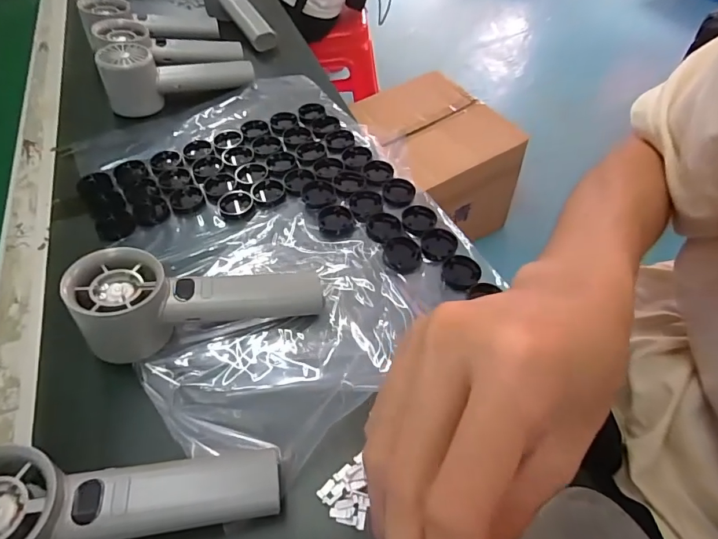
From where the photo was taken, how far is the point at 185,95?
0.497 metres

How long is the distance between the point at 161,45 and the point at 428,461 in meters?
0.548

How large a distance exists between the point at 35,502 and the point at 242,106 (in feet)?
1.316

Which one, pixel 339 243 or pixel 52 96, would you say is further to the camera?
pixel 52 96

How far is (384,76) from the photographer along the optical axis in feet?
6.853

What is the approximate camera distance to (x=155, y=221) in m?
0.388

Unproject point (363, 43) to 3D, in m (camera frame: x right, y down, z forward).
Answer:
(0.012, -0.610, 1.192)

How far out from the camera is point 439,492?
121 millimetres

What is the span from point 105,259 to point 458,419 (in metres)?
0.260

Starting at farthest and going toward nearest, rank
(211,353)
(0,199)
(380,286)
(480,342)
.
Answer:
(0,199) → (380,286) → (211,353) → (480,342)

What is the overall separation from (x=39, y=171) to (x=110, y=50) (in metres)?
0.145

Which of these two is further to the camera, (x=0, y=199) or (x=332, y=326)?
(x=0, y=199)

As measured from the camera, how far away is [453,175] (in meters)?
1.024

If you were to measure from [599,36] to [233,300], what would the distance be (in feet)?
6.710

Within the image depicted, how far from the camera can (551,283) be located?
0.193 m

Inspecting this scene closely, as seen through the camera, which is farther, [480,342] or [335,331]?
[335,331]

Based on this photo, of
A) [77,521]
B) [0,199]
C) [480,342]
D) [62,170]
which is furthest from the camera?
[0,199]

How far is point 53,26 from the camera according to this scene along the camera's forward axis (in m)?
0.624

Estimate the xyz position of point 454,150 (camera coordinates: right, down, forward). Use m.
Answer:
(0.233, -0.290, 1.076)

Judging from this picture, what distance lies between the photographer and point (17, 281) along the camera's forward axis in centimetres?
34.9

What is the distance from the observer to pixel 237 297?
303 mm

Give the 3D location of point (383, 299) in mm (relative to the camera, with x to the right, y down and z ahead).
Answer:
(18, 22, 330)

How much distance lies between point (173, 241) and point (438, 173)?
767 mm
